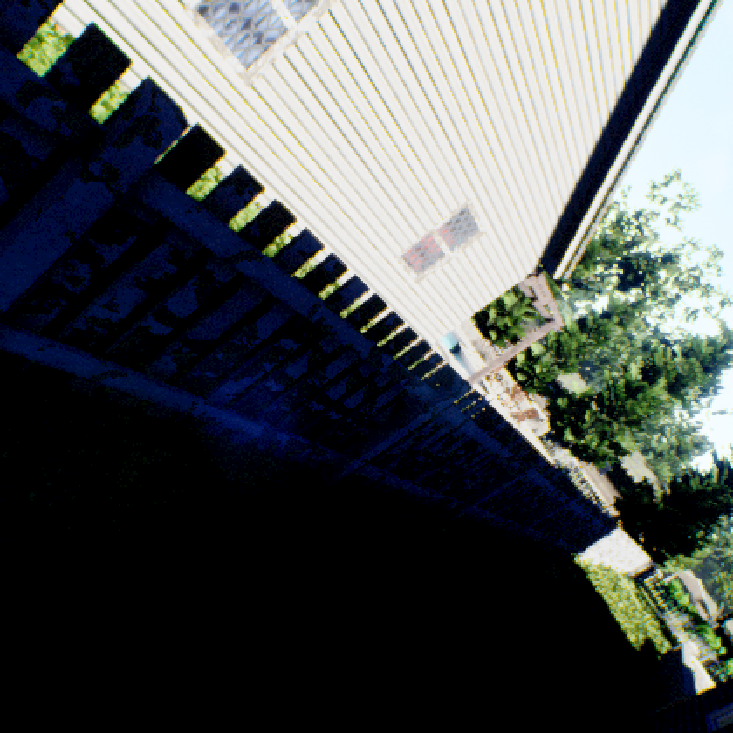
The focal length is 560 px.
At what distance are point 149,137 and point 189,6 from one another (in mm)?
5207

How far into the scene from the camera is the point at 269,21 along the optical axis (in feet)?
21.7

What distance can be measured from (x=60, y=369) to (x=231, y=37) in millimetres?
5647

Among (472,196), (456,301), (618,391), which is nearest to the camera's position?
(472,196)

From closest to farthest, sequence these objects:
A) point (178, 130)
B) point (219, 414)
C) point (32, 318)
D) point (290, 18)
1. point (178, 130)
2. point (32, 318)
3. point (219, 414)
4. point (290, 18)

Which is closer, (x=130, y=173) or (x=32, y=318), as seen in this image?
(x=130, y=173)

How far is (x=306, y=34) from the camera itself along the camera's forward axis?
21.4 feet

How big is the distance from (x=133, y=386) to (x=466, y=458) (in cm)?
341

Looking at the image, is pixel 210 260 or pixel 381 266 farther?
pixel 381 266

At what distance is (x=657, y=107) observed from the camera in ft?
29.9

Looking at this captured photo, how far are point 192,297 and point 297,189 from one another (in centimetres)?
610

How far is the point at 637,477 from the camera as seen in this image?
53.4 m

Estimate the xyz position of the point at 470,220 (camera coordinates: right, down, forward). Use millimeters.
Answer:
(1929, -2655, 10558)

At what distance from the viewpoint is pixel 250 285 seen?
241 centimetres

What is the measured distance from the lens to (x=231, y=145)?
23.4ft

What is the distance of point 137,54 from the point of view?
19.6 ft

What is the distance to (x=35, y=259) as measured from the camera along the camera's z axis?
1.82m

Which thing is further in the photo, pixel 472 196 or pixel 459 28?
pixel 472 196

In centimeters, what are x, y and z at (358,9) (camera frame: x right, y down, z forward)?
(-9, -400, 657)

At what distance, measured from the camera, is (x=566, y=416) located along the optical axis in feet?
120

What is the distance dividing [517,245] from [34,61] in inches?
351

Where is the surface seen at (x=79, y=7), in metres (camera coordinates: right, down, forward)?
(-2.71, -3.36, 5.48)

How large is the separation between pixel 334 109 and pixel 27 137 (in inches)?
248
